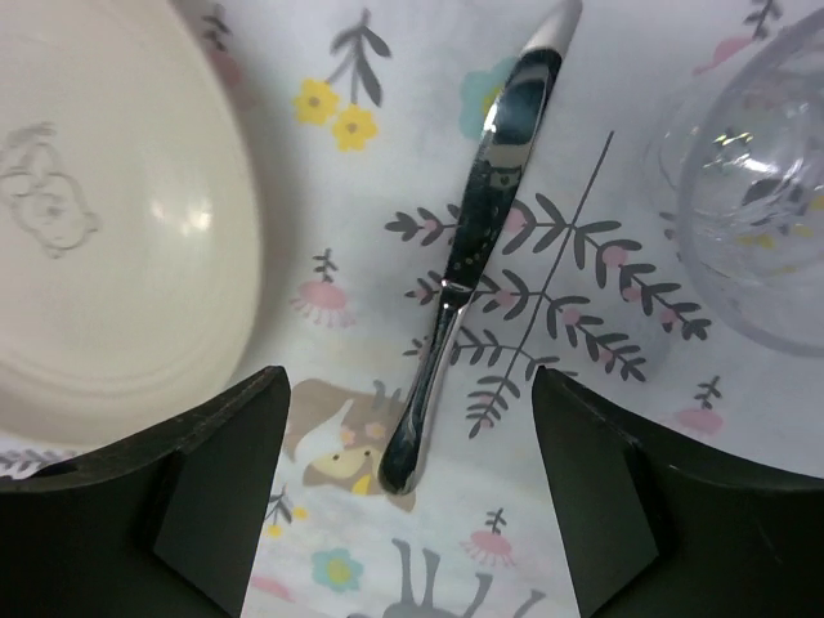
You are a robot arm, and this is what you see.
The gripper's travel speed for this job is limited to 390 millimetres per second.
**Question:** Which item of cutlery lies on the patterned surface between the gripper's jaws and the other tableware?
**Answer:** A metal knife lies on the patterned surface.

**Question:** Question for the scene: gripper goes 2 inches ahead in its facing direction — is the plate at (x=103, y=258) still beyond it? Answer yes or no.
**Answer:** Yes.

**Question:** In this wrist-cam shot, is the plate at (x=103, y=258) right of the fingers? Answer yes or no.
**Answer:** No.

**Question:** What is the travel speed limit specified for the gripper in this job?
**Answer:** 390 millimetres per second

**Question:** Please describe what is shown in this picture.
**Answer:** The picture shows two dark gripper jaws above a patterned surface with floral and animal designs, on which there are a metal knife, a pale round dish and a clear transparent vessel.

